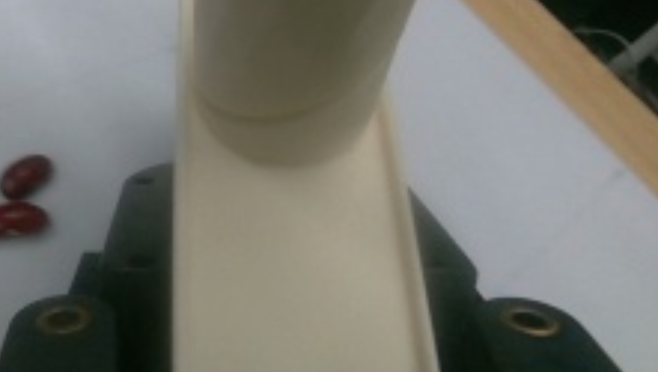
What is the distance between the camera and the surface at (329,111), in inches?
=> 3.6 in
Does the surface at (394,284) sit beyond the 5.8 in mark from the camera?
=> No
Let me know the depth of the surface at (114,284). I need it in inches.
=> 3.1 in
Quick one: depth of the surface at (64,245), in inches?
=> 5.8 in
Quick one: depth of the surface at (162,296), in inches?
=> 3.1 in
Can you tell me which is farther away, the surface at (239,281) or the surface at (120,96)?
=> The surface at (120,96)
